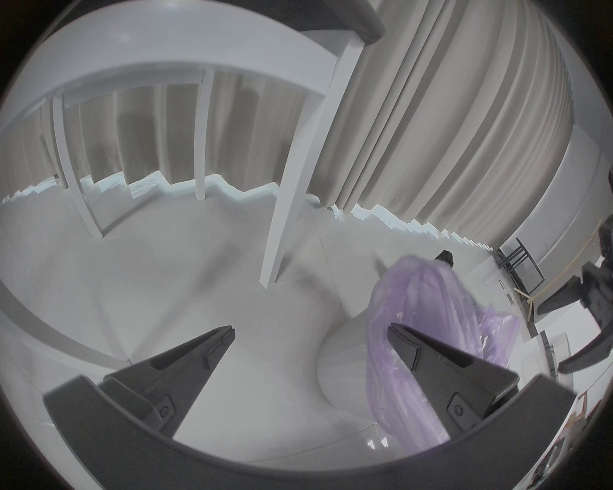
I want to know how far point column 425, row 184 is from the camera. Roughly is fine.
Measured from the camera, point column 425, row 184 is 0.65 m away.

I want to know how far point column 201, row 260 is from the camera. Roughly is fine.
Measured from the camera, point column 201, row 260 is 0.35 m away.

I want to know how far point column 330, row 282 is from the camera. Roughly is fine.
Measured from the camera, point column 330, row 282 is 0.43 m away.

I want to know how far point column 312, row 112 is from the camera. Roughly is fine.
Measured from the camera, point column 312, row 112 is 0.14 m away.

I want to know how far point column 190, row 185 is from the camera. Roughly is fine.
Measured from the camera, point column 190, row 185 is 0.51 m away.

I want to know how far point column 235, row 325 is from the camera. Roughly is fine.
Measured from the camera, point column 235, row 325 is 0.29 m away.

